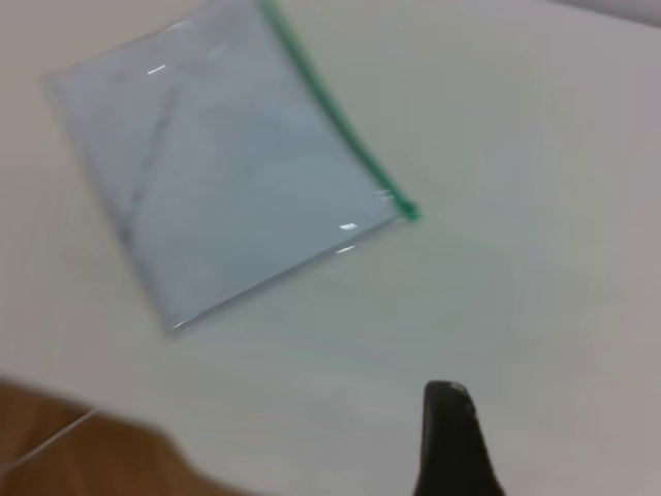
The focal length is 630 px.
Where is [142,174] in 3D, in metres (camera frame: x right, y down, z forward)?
(-0.165, -0.072, 0.570)

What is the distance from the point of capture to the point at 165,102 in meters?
0.614

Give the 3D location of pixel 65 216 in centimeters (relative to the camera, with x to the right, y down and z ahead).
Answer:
(-22.3, -3.2, 54.5)

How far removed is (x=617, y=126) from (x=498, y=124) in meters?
0.119

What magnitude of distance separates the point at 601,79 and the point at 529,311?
0.973 ft

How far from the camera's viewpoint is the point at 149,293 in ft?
1.675

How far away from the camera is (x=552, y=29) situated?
0.699m

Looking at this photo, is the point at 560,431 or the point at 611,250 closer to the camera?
the point at 560,431

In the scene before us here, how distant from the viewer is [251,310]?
50.8 centimetres

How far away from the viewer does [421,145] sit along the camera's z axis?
60.7 centimetres

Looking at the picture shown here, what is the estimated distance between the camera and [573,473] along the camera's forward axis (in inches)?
18.00

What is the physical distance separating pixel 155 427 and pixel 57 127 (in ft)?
1.006

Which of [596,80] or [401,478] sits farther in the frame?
[596,80]

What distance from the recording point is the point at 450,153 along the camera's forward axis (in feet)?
1.979

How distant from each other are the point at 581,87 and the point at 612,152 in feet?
0.283

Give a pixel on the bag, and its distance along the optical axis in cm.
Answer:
[227,166], 57.9 cm

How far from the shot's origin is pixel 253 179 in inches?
22.61

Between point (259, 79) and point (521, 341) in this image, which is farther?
point (259, 79)
